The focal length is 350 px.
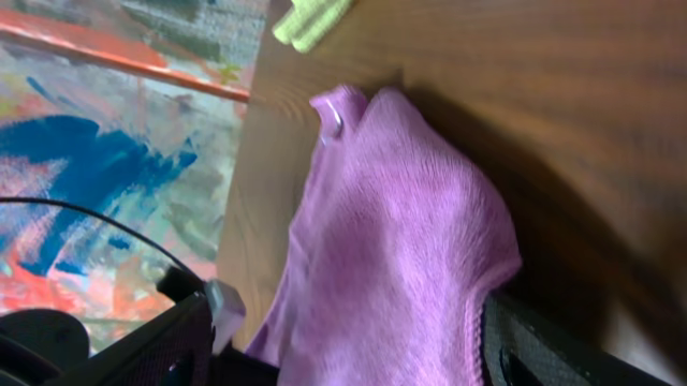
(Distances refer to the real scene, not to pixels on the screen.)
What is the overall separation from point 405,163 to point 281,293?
238 millimetres

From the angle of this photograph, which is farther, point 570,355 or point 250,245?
point 250,245

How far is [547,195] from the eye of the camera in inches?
4.58

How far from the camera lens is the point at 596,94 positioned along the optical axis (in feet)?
0.350

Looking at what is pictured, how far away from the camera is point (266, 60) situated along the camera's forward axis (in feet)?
2.276

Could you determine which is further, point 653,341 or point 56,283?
point 56,283

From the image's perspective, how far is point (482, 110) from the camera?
14.9 cm

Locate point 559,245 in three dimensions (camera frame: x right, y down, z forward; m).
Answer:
(0.070, 0.017, 0.110)

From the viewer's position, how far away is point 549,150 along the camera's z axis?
0.118m

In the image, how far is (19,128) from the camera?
92.3 centimetres

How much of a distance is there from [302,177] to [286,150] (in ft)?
0.296

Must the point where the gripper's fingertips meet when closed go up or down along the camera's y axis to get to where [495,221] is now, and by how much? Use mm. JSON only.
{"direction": "up", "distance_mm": 25}

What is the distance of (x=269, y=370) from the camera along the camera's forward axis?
315 millimetres

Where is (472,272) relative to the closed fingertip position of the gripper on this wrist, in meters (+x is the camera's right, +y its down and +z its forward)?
(0.043, -0.009, 0.017)

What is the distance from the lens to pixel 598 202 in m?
0.102

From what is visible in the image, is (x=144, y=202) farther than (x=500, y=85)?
Yes

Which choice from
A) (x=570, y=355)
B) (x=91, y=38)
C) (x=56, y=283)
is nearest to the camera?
(x=570, y=355)

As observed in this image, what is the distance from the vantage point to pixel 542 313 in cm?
11.2

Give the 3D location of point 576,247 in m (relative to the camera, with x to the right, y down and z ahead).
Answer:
(0.072, 0.017, 0.105)

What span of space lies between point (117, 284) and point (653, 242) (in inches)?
53.64

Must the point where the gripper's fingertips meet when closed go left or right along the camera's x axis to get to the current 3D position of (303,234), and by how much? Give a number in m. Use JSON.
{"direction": "left", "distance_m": 0.034}

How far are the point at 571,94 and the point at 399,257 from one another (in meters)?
0.088

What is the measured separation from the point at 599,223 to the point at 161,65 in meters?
1.132

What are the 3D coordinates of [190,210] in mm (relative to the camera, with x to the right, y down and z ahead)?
(-493, 63, 1142)

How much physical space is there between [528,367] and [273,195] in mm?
409

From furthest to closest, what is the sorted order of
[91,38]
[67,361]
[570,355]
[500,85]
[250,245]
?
[91,38], [250,245], [67,361], [500,85], [570,355]

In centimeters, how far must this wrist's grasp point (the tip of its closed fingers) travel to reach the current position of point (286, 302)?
24.9
